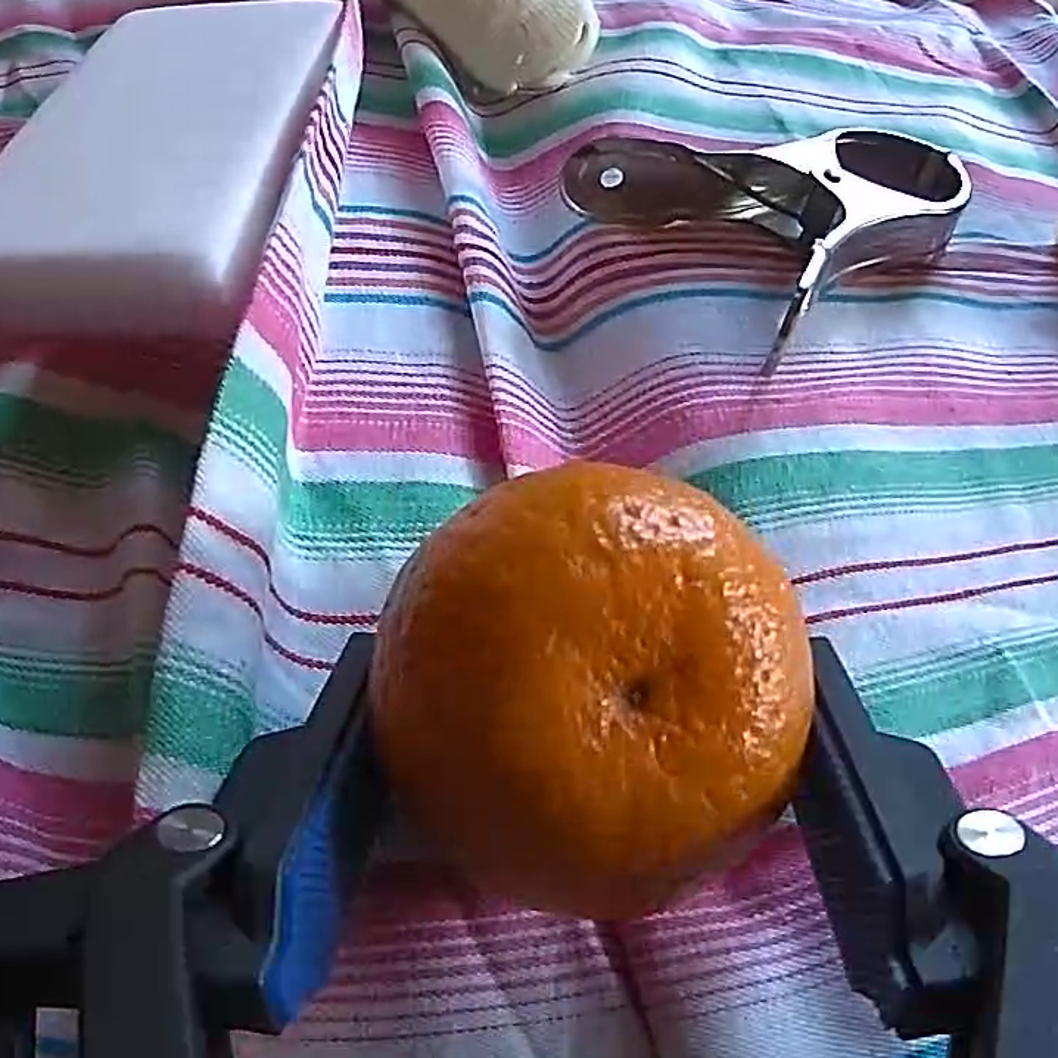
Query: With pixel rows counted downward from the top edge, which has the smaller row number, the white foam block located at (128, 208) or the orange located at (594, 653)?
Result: the white foam block
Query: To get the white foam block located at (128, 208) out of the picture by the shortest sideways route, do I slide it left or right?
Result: left
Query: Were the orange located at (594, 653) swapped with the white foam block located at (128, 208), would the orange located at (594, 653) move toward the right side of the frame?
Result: no
